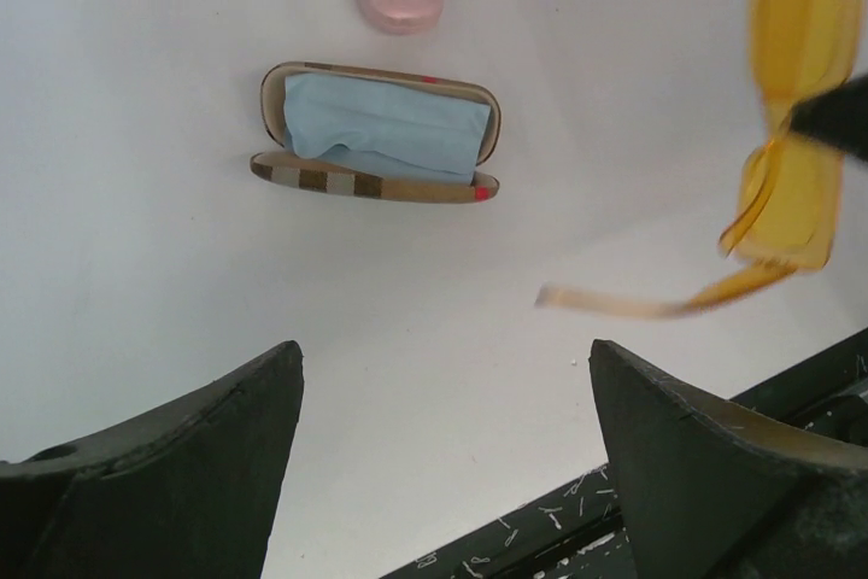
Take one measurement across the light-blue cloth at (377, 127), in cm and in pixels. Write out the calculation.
Actual size ≈ 13.3 cm
Edges: (284, 107), (479, 150)
Size in the image = √((479 - 284)² + (150 - 107)²) = 200 px
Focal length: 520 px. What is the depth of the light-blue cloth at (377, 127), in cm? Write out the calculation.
Depth = focal length × actual size / size in the image = 520 × 13.3 / 200 = 34.6 cm
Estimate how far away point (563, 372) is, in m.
0.36
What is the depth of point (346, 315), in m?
0.35
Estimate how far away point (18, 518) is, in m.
0.05
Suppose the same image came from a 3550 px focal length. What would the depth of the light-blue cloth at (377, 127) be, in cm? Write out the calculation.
Depth = focal length × actual size / size in the image = 3550 × 13.3 / 200 = 236.1 cm
